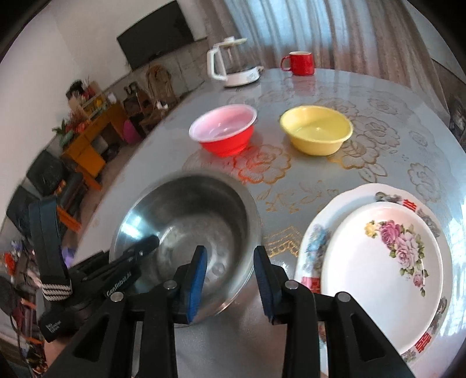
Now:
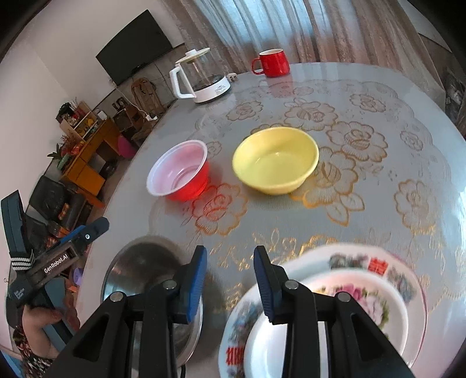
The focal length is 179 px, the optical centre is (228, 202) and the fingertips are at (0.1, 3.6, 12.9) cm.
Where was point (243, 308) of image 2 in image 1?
[314, 232]
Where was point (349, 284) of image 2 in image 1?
[390, 221]
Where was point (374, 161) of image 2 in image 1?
[391, 146]
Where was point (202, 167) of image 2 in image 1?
[251, 124]
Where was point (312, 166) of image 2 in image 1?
[348, 134]
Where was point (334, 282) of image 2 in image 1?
[380, 217]
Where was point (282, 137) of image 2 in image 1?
[319, 115]
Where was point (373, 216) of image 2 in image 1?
[394, 182]
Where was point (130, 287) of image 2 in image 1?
[153, 226]
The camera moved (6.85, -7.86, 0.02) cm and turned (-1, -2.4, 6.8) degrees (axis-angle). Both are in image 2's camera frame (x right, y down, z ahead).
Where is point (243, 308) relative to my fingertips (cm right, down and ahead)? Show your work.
Match in image 1: (314, 232)
Lens distortion: too large to triangulate
Depth by eye ≈ 13.6 cm
Right of the camera ≈ 1.3 cm
Down from the camera ≈ 9.2 cm
From the fingertips = (right, down, depth) - fingertips = (1.3, 9.2, 13.6) - (0.1, 3.6, 12.9) = (1.2, 5.6, 0.7) cm
Would the fingertips close on that exact spot? no
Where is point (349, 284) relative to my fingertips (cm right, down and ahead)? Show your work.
Match in image 1: (390, 221)
Lens distortion: too large to triangulate
Depth by eye ≈ 12.2 cm
Right of the camera ≈ 10.9 cm
Down from the camera ≈ 7.4 cm
From the fingertips = (right, down, depth) - fingertips = (10.9, 7.4, 12.2) - (0.1, 3.6, 12.9) = (10.8, 3.8, -0.7) cm
Would the fingertips close on that exact spot? no
